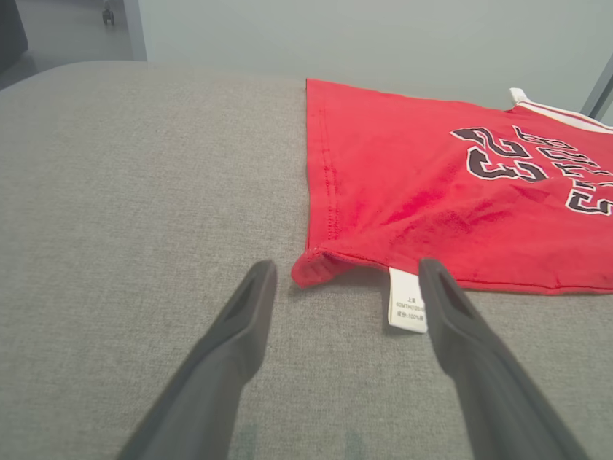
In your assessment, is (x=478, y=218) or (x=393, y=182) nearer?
(x=478, y=218)

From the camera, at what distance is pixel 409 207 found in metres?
0.238

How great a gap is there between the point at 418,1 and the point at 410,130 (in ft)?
1.510

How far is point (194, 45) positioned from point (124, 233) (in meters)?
0.647

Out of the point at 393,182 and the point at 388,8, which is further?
the point at 388,8

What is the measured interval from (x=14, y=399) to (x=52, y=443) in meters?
0.026

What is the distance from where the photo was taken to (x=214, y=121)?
0.322m

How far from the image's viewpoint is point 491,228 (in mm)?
233

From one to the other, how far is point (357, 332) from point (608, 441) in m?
0.135

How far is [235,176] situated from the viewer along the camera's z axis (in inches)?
10.24

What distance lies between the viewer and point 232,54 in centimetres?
73.6

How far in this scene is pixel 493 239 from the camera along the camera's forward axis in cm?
22.6

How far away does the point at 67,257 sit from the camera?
20.5 cm

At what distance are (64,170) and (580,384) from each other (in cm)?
33.7

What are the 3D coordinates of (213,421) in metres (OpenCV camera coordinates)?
(-0.017, 0.035, 0.069)

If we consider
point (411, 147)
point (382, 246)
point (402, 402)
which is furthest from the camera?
point (411, 147)

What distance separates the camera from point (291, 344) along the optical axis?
7.05 inches

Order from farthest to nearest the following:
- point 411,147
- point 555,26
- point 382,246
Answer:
1. point 555,26
2. point 411,147
3. point 382,246

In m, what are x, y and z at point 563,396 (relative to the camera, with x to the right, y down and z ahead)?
(0.130, 0.085, 0.169)

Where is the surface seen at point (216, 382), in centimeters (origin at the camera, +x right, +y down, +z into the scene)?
(-1.7, 2.9, 7.2)

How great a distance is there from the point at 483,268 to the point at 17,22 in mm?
1789

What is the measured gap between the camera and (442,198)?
0.252 meters

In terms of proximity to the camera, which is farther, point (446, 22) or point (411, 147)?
point (446, 22)
